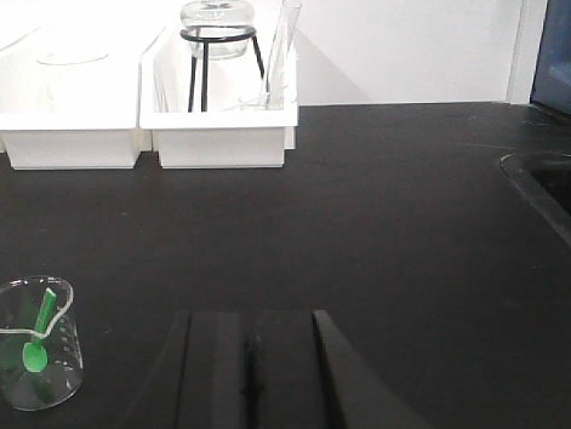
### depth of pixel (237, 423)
~83 millimetres.

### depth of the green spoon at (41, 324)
~311 millimetres.

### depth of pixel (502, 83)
~800 millimetres.

